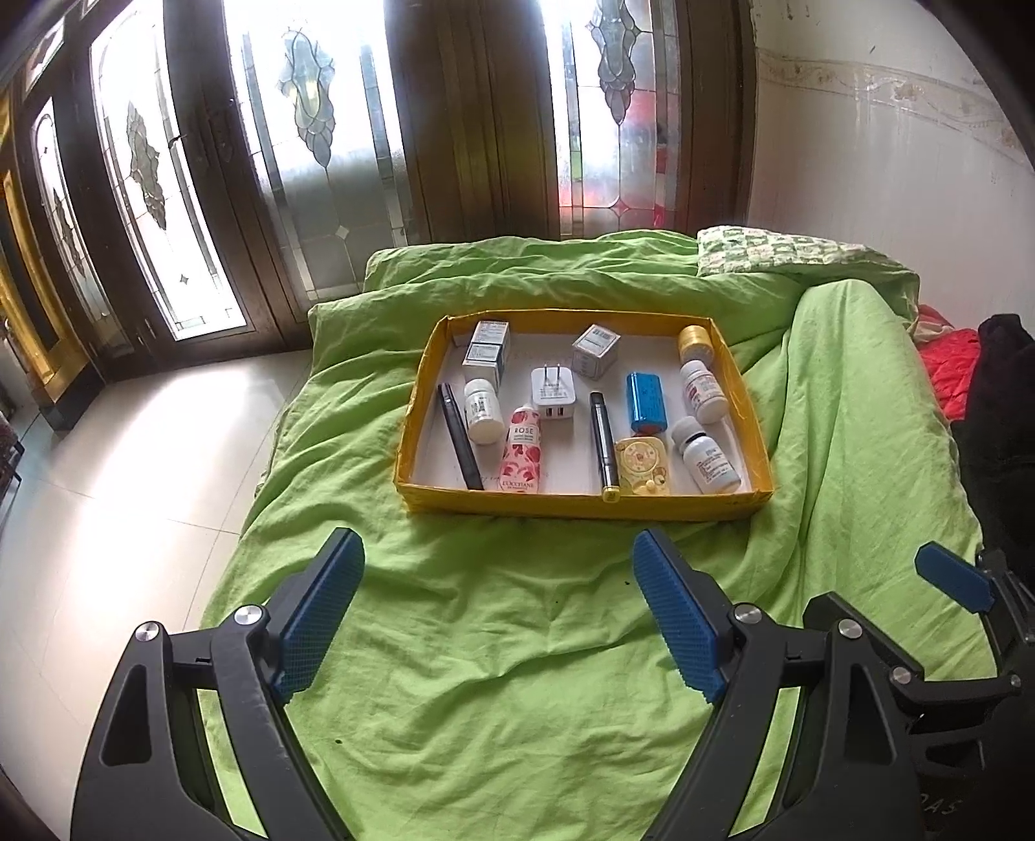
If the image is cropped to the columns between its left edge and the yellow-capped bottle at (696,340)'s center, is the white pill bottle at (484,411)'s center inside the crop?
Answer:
yes
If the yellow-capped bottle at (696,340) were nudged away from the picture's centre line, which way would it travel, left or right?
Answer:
right
